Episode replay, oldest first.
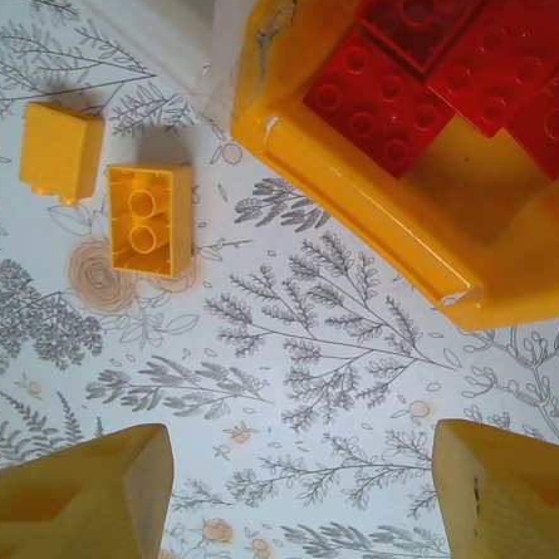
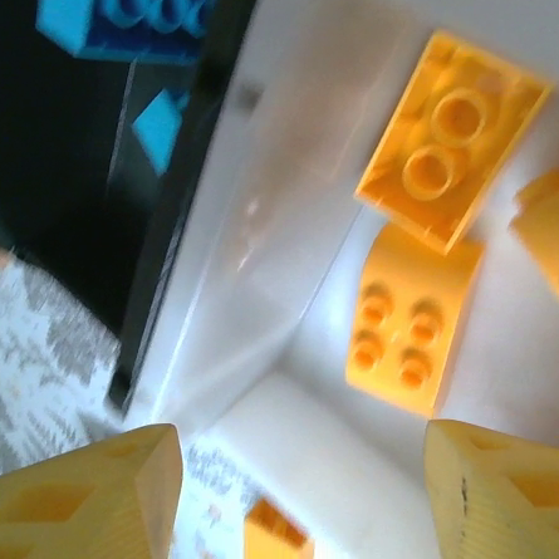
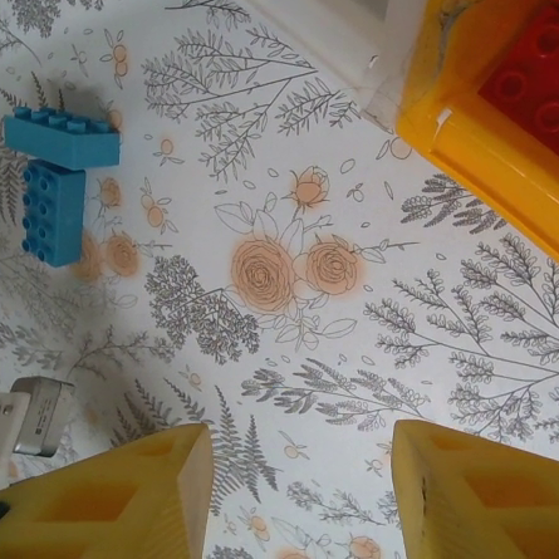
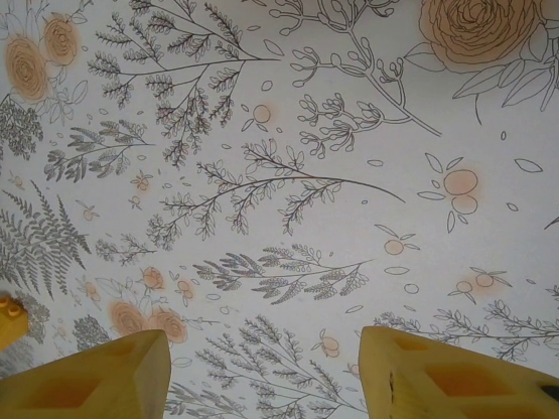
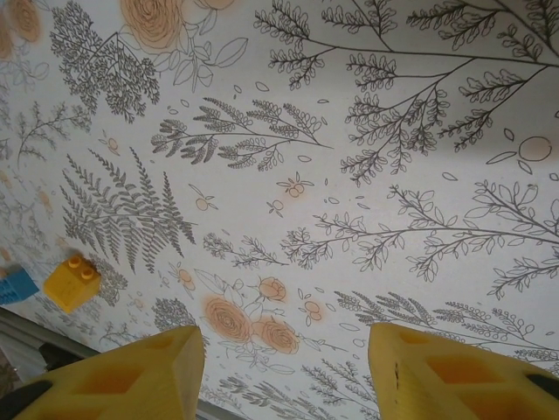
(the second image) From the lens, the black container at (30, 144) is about 7.6 inches away.
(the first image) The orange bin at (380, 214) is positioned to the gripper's right.
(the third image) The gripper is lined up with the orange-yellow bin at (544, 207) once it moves 2.9 inches right and 0.9 inches up.
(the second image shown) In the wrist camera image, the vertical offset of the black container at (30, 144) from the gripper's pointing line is 1.2 inches up.
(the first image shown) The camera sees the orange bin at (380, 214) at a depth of 6.7 inches.
